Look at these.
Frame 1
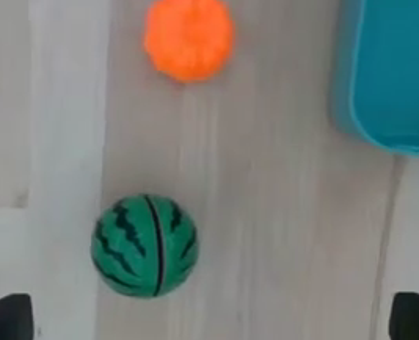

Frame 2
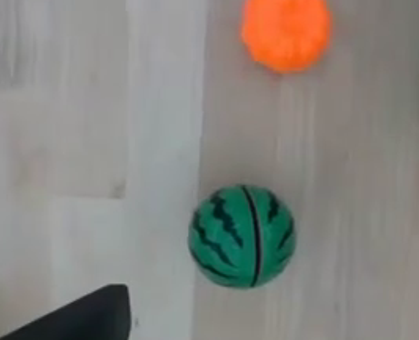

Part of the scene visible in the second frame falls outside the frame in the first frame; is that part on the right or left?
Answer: left
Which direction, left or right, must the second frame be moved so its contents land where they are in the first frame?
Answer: left
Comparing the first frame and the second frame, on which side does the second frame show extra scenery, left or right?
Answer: left
